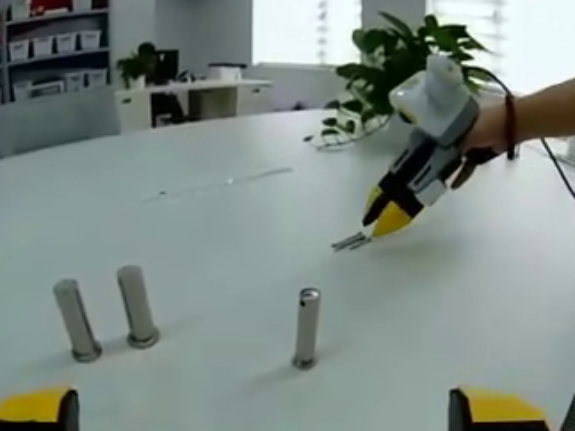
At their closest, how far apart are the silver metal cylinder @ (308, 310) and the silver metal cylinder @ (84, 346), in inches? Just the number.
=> 5.8
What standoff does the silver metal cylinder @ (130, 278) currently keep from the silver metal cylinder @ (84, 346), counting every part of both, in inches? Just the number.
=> 1.0
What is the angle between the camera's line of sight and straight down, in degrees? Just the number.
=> 66
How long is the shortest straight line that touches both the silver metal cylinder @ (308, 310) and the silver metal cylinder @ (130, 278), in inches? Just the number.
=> 4.2
